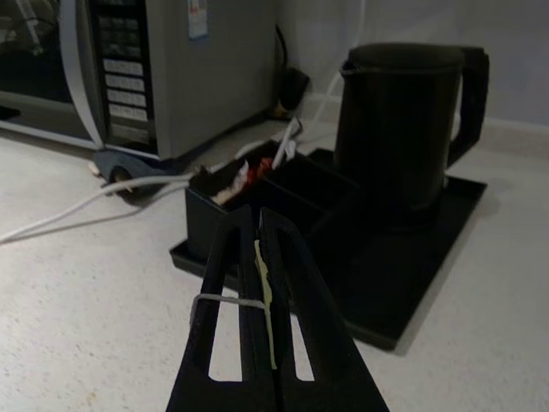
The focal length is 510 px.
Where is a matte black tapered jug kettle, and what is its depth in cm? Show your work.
Location: (395, 149)
Edges: (402, 228), (417, 44)
Size in the image = √((417 − 402)² + (228 − 44)²) = 185 px
Real size ≈ 19.6 cm
Depth = focal length × real size / size in the image = 510 × 19.6 / 185 = 54.0 cm
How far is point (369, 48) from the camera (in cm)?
54.3
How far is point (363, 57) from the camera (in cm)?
51.7
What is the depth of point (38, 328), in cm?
45.0
